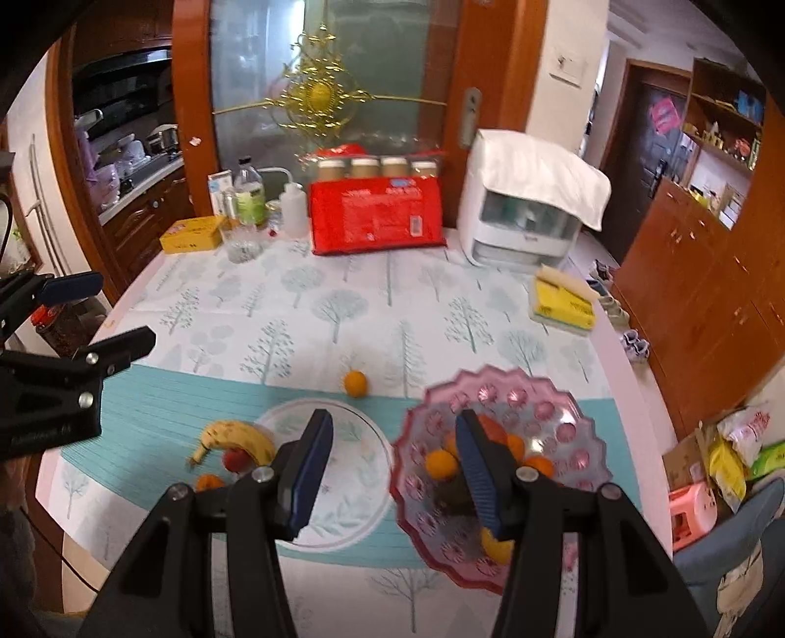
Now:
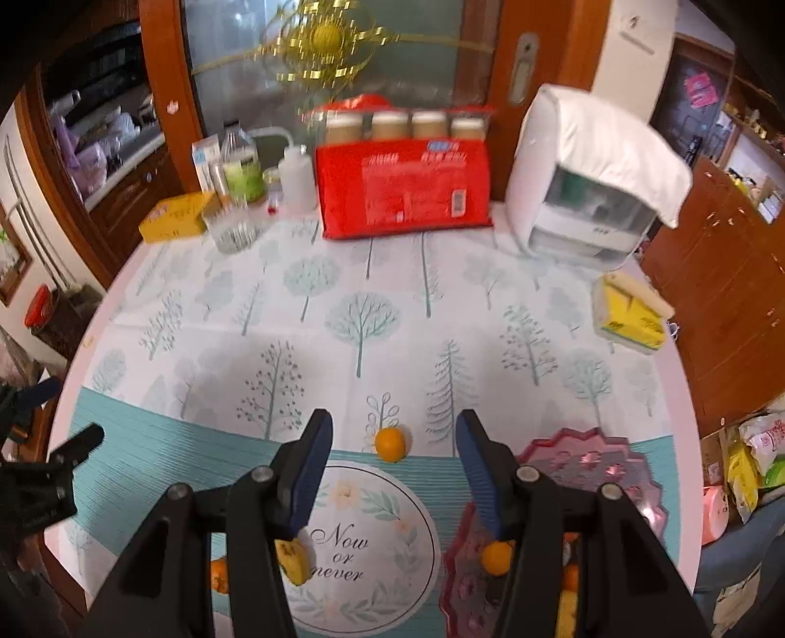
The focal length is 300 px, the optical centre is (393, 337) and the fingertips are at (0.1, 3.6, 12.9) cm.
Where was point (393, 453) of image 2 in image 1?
[357, 390]
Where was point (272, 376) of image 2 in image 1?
[269, 343]
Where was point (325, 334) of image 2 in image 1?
[311, 316]
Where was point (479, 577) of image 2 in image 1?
[425, 482]
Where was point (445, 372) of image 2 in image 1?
[400, 341]
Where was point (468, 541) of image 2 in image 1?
[413, 445]
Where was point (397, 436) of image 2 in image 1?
[360, 378]
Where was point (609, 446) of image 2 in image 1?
[531, 384]
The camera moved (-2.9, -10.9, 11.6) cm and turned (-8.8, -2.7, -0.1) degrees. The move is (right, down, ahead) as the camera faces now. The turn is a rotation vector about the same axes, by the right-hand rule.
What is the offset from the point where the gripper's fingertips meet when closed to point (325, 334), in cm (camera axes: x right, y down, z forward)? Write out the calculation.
Same point in image 1: (311, 316)
Lens distortion: small
With the camera's turn undone = (311, 316) rotated by (8.8, 2.7, 0.1) degrees = (324, 269)
Disparity in y = 269 - 334 = -65 px
Pixels from centre = 269 - 337 = -68 px
Depth = (focal length * move down - pixels from centre * move ahead) / disparity = (300 * (-10.9) - (-68) * 11.6) / (-65) = (-3270 - (-788.8)) / (-65) = -2481.2 / (-65) = 38.2 cm
Right of the camera = (x - centre x) * depth / focal length = (325 - 393) * 38.2 / 300 = -8.7 cm
Down from the camera = (y - centre y) * depth / focal length = (334 - 337) * 38.2 / 300 = -0.4 cm
From the fingertips = (right, down, depth) - fingertips = (-8.7, -0.4, 38.2) - (0.1, 3.6, 12.9) = (-8.8, -4.0, 25.3) cm
Between the fingers? no
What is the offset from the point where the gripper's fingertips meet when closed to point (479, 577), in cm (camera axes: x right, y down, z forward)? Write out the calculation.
Same point in image 1: (425, 482)
Lens distortion: too large to triangulate
Estimated depth ≈ 20.3 cm
Right of the camera ≈ 7.9 cm
Down from the camera ≈ 22.2 cm
From the fingertips = (right, down, depth) - fingertips = (7.9, 22.2, 20.3) - (0.1, 3.6, 12.9) = (7.8, 18.6, 7.4) cm
Between the fingers? no
